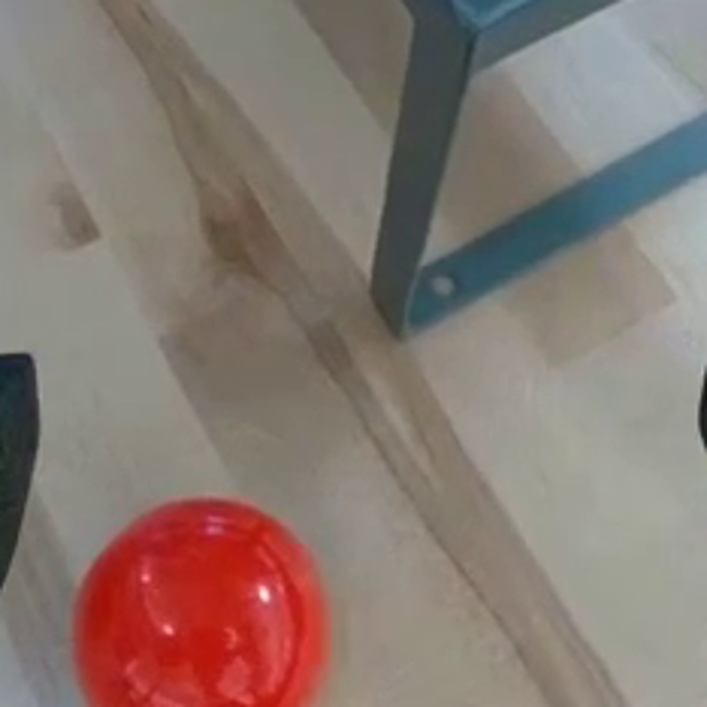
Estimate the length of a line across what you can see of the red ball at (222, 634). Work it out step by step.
True size ~ 5.2 cm
Opposite edges: (77, 634), (330, 634)
Apparent size = 330 - 77 = 253 px
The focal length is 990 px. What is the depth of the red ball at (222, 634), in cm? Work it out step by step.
Depth = focal length * true size / apparent size = 990 * 5.2 / 253 = 20.3 cm
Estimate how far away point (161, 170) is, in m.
0.288
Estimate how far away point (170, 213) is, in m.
0.282
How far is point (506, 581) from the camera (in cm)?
23.8
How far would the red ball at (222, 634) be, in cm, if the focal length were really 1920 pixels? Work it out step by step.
Depth = focal length * true size / apparent size = 1920 * 5.2 / 253 = 39.5 cm
